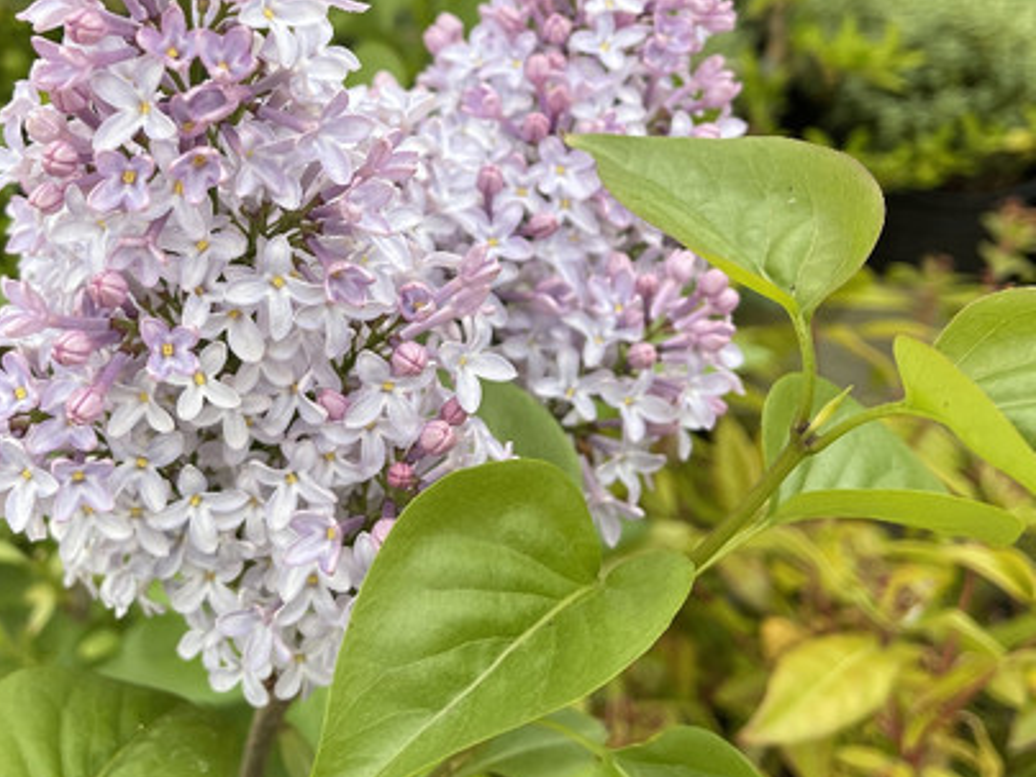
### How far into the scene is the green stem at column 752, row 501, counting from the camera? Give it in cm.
33.9 cm

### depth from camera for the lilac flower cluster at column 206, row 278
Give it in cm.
33.0 cm

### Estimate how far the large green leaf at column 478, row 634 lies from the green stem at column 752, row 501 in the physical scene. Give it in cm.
6.0 cm

